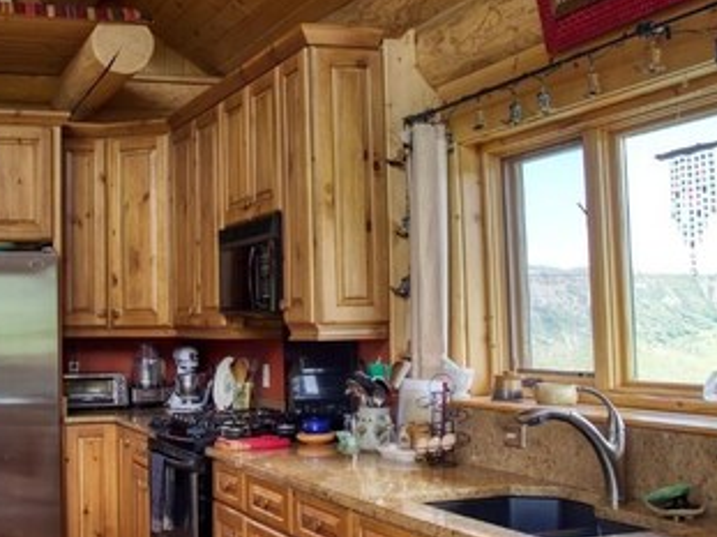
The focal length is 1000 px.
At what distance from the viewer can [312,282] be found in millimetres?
3748

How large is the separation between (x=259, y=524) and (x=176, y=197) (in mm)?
2487

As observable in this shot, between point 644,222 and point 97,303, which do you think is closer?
point 644,222

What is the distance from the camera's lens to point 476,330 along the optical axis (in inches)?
146

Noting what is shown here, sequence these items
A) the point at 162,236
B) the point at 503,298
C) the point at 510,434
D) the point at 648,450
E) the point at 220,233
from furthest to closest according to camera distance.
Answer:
the point at 162,236 → the point at 220,233 → the point at 503,298 → the point at 510,434 → the point at 648,450

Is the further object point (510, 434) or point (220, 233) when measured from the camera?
point (220, 233)

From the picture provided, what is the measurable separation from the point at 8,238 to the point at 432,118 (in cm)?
268

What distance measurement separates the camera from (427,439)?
3.28 m

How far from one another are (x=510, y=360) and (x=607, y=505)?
3.63 feet

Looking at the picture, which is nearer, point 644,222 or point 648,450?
point 648,450

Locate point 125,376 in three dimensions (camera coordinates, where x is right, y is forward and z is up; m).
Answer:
(-1.37, 5.80, -0.64)

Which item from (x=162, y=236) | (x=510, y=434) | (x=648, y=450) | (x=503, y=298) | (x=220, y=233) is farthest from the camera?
(x=162, y=236)

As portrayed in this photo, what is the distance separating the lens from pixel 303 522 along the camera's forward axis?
312 cm

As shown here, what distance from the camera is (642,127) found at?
3.12m

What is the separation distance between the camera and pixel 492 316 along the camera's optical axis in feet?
12.2

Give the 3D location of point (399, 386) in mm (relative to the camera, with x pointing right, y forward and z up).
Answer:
(144, 3603, -419)

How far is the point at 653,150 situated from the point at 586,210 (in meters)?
0.30

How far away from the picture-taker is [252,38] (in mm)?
5269

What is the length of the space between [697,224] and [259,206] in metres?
1.89

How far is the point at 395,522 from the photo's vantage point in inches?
101

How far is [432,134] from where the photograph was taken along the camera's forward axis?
360cm

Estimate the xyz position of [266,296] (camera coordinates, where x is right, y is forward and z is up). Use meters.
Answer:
(-0.39, 4.16, -0.12)

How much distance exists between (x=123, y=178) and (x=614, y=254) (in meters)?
3.22
